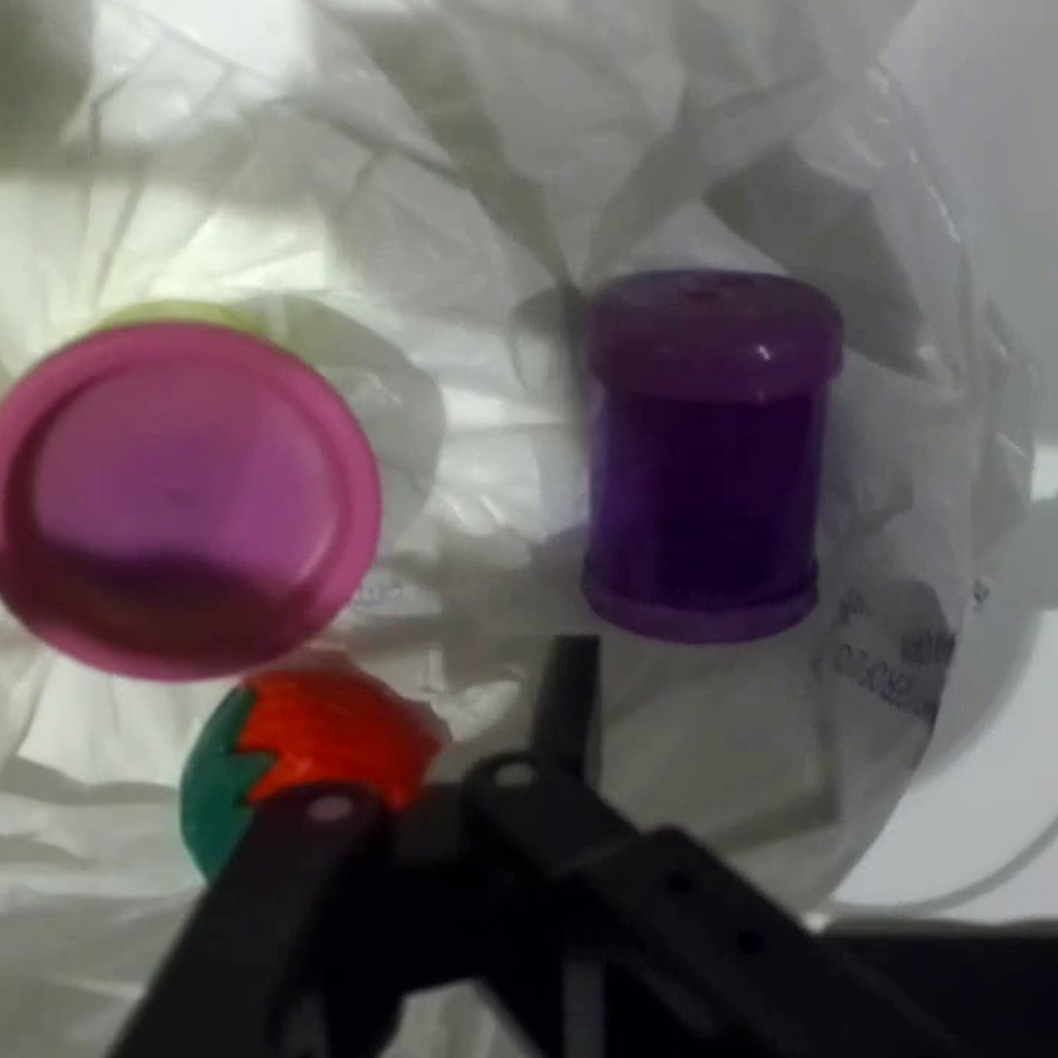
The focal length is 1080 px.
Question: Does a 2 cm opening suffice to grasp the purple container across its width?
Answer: no

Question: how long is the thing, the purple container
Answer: approximately 6.8 cm

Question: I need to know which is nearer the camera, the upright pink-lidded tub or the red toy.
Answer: the upright pink-lidded tub

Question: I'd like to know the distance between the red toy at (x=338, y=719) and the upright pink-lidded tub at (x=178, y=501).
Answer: approximately 6.7 cm

